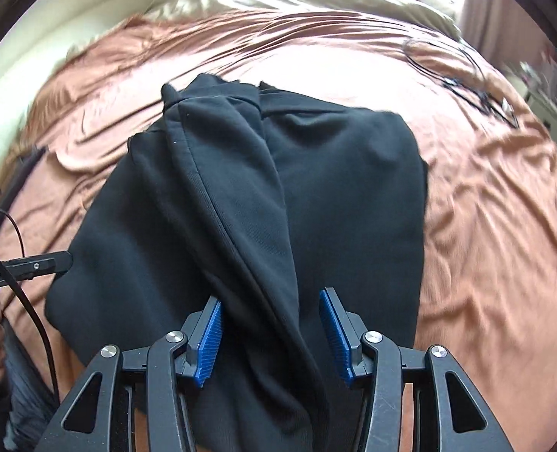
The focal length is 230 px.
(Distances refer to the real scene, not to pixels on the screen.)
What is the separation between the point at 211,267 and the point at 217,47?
1.834 feet

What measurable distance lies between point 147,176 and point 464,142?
0.38 metres

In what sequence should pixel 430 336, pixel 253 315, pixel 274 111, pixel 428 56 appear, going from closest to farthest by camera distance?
pixel 253 315 < pixel 430 336 < pixel 274 111 < pixel 428 56

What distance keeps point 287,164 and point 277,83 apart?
0.22m

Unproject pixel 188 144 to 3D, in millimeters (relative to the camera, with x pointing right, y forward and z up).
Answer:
(-62, 149, 57)

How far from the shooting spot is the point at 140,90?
39.7cm

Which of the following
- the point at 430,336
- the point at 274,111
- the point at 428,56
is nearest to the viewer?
the point at 430,336

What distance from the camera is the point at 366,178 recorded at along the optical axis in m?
0.19

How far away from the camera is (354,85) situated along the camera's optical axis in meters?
0.31

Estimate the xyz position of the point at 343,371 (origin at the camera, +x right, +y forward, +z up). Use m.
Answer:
(0.024, 0.073, -0.053)

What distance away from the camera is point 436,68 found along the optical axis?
322 millimetres

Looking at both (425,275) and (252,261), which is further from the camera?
(425,275)

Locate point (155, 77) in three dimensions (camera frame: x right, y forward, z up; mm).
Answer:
(-278, 414, 343)

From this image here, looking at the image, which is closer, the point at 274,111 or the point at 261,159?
the point at 261,159

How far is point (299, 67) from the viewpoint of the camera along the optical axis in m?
0.35

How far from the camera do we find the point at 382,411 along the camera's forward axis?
4.4 cm

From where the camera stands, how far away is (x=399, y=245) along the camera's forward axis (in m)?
0.17

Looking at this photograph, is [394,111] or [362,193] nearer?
[362,193]

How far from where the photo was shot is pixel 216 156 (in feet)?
0.50

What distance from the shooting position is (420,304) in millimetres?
173

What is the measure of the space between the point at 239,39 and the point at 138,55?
362 millimetres

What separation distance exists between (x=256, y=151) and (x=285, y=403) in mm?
167

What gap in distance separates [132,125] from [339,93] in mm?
350
